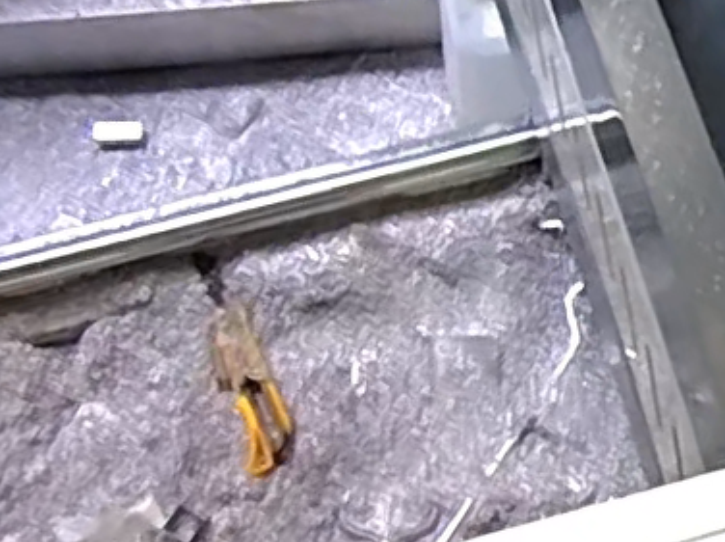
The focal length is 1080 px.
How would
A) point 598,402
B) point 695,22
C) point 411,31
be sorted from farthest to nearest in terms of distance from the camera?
point 411,31 → point 598,402 → point 695,22

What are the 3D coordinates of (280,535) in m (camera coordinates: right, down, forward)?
(-0.067, 0.220, 0.900)

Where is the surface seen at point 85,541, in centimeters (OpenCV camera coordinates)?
(-22.2, 21.9, 89.4)

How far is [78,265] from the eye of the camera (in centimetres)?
92.5

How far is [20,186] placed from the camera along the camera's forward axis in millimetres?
1582

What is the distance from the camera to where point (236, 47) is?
1.571 metres

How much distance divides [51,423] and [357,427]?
259 mm

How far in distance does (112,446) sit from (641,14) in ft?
1.857

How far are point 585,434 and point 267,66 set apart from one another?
0.907 m

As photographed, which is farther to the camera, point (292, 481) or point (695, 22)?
point (292, 481)

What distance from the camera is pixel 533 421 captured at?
903 mm

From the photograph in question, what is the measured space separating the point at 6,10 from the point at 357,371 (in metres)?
0.812

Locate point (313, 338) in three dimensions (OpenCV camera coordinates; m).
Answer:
(-0.041, 0.058, 0.925)

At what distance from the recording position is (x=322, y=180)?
3.063ft

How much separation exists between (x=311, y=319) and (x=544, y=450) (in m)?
0.227

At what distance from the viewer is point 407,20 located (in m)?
1.557

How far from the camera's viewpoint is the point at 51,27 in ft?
4.918

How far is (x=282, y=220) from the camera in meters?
0.930

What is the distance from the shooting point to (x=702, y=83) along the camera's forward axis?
0.824 m

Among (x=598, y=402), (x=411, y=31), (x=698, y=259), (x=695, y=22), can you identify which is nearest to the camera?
(x=698, y=259)

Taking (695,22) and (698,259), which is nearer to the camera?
(698,259)

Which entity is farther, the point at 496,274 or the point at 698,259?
the point at 496,274

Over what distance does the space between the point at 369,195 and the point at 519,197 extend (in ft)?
0.426
